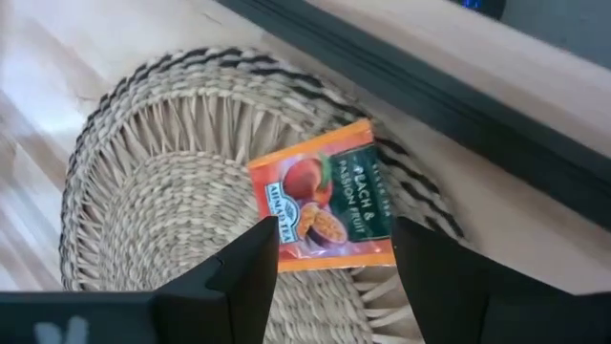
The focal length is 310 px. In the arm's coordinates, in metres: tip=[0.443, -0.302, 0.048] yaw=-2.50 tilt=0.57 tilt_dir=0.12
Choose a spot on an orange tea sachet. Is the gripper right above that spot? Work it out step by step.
Orange tea sachet: at (319, 187)
Spot straight below the gripper: (368, 210)
Offset right in the image ≈ -0.025 m
Offset up in the image ≈ 0.008 m
Image right, in the arm's axes = (cos(yaw), sin(yaw)) = (cos(-2.50), sin(-2.50)) = (-0.801, -0.598)
Image up, in the arm's axes = (-sin(yaw), cos(yaw)) = (0.598, -0.801)
Move = offset right · image right + offset up · image up = -0.025 · (-0.801, -0.598) + 0.008 · (0.598, -0.801) = (0.025, 0.009) m
Target = tip + move = (0.443, -0.302) + (0.025, 0.009) = (0.468, -0.293) m
Distance to move = √(0.025² + 0.009²) = 0.027 m
Lined up (within 0.02 m)? 0.027 ≥ 0.02, so no
